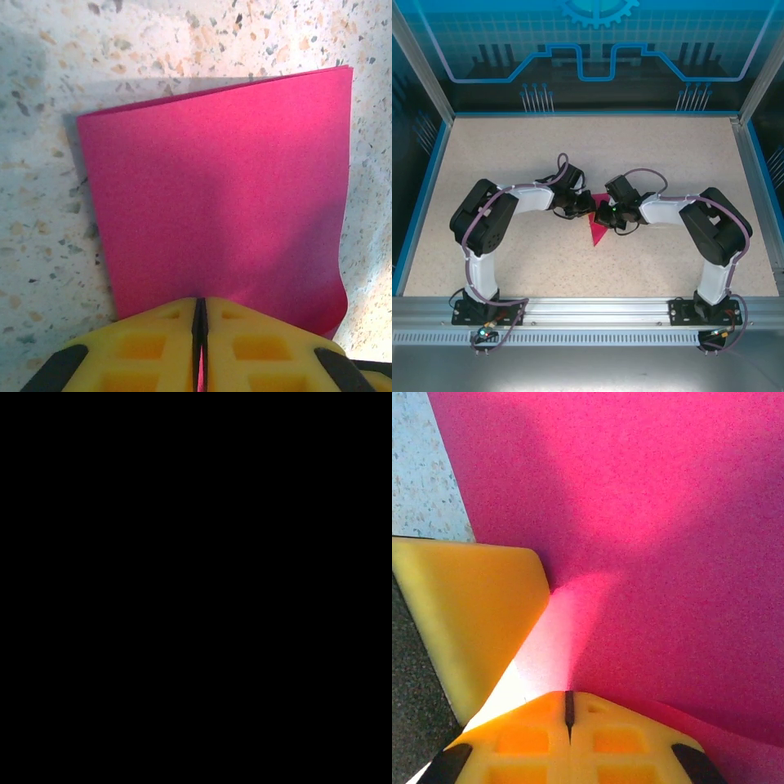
### Tell me the sideways offset of the paper located at (696,539) relative to the end effector. A rough figure will do.
right by 1 in

### wrist camera: gripper needs up or down to point at the paper located at (696,539)?
up

